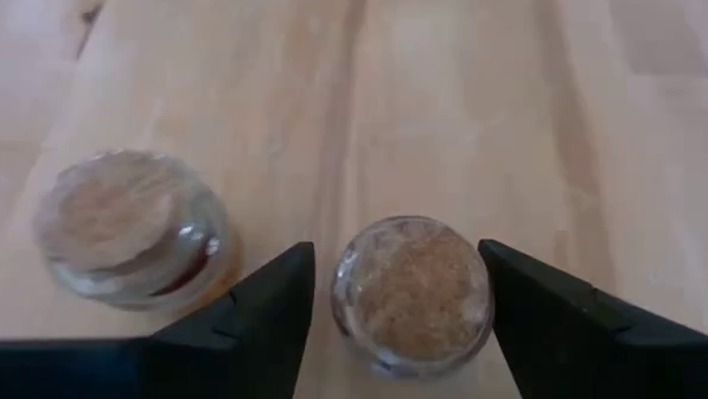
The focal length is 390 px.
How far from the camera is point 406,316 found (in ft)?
0.256

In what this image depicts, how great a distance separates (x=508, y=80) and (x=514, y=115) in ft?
0.066

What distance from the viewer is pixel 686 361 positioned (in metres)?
0.045

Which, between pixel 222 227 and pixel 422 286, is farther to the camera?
pixel 222 227

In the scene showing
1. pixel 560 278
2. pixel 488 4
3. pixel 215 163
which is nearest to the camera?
pixel 560 278

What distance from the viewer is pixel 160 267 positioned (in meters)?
0.091

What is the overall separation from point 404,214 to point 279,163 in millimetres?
56

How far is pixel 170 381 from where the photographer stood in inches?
1.73

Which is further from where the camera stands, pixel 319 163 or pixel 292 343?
pixel 319 163

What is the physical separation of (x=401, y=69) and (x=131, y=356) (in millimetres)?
169

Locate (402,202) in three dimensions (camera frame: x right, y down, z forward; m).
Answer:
(0.020, 0.001, 0.155)

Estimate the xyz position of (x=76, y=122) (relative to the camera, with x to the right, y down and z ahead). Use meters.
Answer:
(-0.118, -0.033, 0.164)

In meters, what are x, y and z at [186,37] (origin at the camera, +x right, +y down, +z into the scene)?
(-0.080, -0.078, 0.184)

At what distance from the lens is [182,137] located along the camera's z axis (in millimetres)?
163

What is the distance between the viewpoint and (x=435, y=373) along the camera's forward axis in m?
0.078

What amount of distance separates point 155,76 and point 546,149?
17.8 cm

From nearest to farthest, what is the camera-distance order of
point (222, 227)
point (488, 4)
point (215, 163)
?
1. point (222, 227)
2. point (215, 163)
3. point (488, 4)

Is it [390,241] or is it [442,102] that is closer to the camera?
[390,241]

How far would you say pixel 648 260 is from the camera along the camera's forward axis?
5.85 inches

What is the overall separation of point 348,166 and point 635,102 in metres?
0.141

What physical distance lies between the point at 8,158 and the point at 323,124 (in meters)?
0.128

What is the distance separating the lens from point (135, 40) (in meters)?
0.182

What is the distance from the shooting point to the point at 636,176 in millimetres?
163
